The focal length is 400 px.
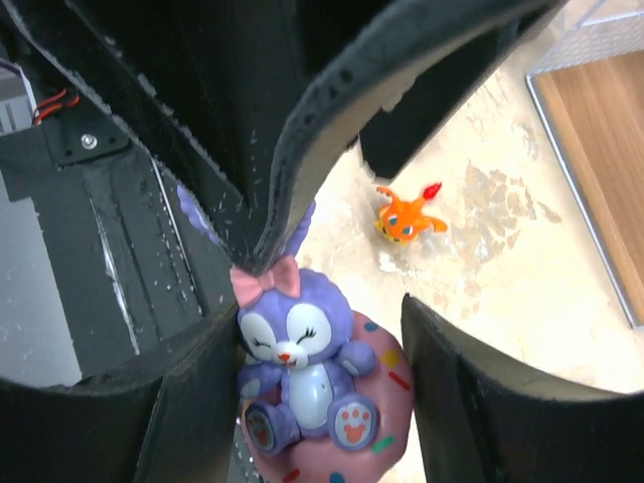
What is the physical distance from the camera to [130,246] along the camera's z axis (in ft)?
1.20

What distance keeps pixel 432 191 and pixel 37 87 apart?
39.2 centimetres

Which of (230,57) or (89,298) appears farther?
(89,298)

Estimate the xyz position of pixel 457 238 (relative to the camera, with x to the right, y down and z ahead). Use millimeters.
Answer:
(131, -9, 407)

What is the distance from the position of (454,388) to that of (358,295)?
1.003ft

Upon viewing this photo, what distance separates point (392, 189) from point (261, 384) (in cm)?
31.9

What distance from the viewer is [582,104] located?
433 millimetres

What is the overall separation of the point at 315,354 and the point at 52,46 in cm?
9.1

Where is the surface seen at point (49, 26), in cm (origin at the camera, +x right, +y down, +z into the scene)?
(-4.6, -3.7, 6.5)

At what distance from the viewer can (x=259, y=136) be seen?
6.5cm

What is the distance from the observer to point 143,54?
6.1 centimetres

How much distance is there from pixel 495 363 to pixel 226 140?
68 mm

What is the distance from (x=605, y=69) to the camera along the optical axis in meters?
0.45

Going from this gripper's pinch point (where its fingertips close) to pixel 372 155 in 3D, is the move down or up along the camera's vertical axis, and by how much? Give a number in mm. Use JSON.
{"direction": "up", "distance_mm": 51}

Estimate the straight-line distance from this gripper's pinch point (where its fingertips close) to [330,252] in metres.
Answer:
0.24

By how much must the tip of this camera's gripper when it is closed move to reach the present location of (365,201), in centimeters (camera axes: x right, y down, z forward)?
(3.8, -6.5, 25.4)

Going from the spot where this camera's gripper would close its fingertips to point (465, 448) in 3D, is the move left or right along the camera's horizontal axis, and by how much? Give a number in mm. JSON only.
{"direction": "right", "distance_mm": 27}

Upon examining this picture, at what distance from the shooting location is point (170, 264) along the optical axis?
368 mm

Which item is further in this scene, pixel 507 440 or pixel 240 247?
pixel 240 247

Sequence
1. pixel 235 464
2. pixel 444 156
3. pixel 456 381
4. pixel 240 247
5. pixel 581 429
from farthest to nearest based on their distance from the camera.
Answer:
pixel 444 156
pixel 235 464
pixel 240 247
pixel 456 381
pixel 581 429

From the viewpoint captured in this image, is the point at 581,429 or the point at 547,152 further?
the point at 547,152

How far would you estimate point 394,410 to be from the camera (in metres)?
0.11

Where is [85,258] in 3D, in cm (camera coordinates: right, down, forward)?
(-22.2, 0.9, 35.5)

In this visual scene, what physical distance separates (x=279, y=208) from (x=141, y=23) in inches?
1.41

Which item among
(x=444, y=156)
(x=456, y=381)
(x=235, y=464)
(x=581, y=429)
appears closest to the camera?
(x=581, y=429)

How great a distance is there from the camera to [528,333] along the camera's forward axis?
0.40 m

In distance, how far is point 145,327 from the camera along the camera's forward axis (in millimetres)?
352
